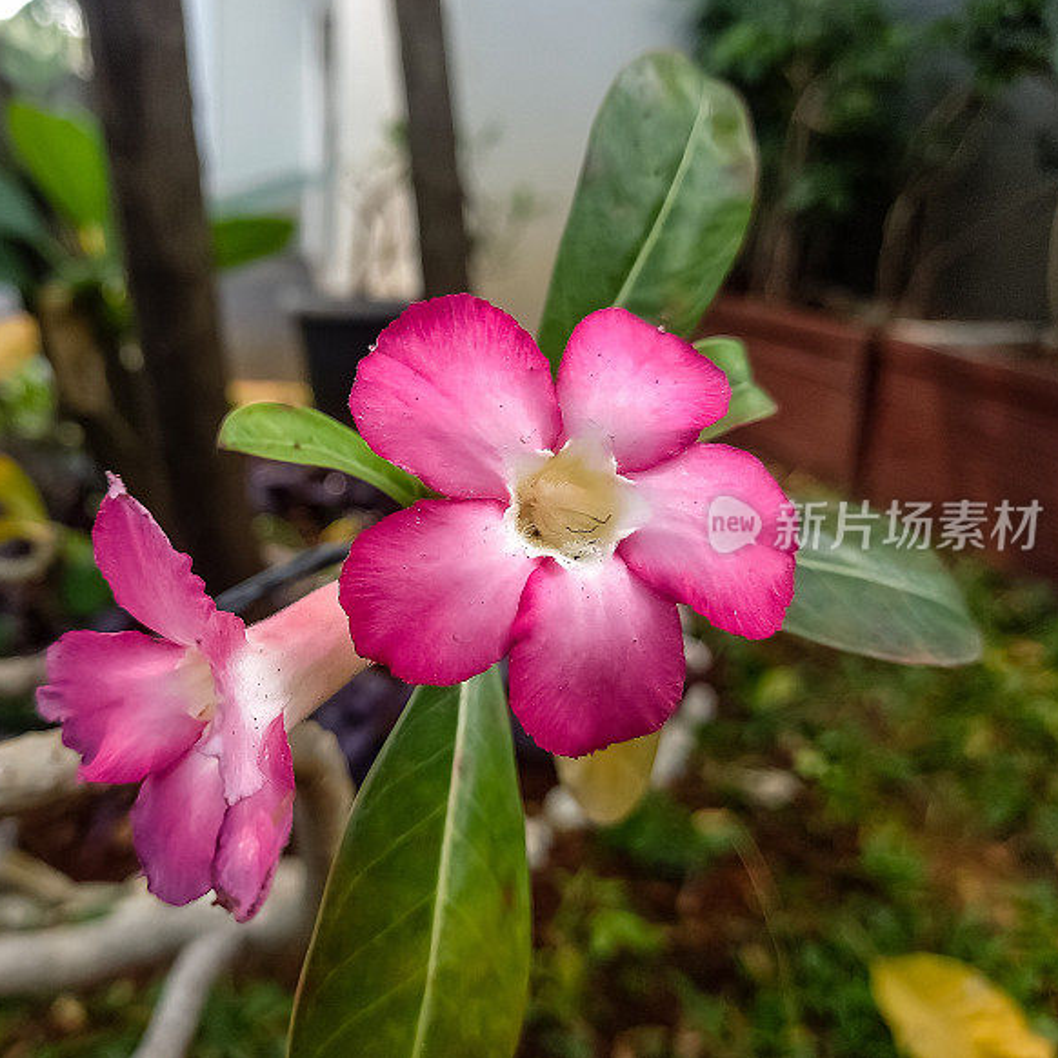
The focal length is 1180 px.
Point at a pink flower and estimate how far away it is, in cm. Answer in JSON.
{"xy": [558, 515], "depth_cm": 16.5}
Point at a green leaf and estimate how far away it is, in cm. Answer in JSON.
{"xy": [653, 200], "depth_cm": 21.9}
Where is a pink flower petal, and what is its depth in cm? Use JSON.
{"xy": [457, 397], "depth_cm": 15.9}
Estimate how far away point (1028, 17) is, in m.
0.218
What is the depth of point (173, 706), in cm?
15.6
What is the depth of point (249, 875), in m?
0.147
